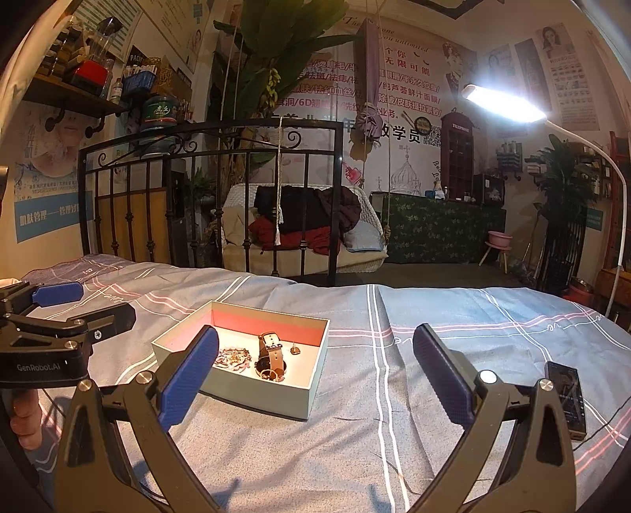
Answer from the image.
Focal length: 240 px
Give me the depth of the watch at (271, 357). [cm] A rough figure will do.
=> 26 cm
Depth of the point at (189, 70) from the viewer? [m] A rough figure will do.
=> 1.69 m
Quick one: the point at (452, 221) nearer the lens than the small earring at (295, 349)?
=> nope
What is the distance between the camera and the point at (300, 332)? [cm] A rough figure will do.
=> 35 cm
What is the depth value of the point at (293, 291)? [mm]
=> 523 mm
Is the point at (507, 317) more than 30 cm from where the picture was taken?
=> yep
